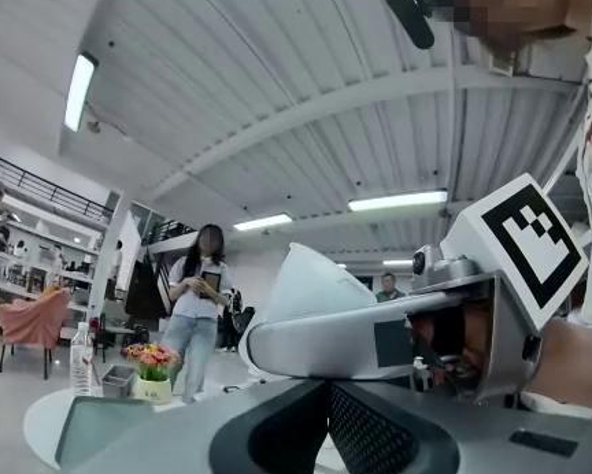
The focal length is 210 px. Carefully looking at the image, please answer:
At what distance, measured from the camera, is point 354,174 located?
8.940 feet

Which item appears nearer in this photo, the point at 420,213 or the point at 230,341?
the point at 420,213

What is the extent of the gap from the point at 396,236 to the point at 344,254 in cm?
148.6

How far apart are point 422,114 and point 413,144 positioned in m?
0.395

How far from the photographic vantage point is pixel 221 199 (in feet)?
12.640

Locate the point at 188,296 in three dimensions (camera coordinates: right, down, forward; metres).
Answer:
(-0.834, 0.429, 1.481)

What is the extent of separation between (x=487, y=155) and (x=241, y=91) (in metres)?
2.700

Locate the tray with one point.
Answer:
(93, 428)

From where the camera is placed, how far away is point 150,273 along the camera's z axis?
6.038 m

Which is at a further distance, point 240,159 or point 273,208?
point 273,208

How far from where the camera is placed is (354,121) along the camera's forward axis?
6.513 ft

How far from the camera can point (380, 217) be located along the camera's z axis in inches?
134.02

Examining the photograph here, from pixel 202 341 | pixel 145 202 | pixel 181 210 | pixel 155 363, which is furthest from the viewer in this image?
pixel 181 210

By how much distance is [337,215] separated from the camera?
3736 millimetres

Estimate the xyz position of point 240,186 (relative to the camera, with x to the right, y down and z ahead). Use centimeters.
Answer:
(-90.9, -82.6, 342.7)

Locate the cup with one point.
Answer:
(309, 291)

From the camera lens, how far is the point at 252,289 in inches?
210.31

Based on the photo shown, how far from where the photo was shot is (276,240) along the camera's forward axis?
16.904ft

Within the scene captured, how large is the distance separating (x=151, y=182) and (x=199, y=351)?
11.349 feet
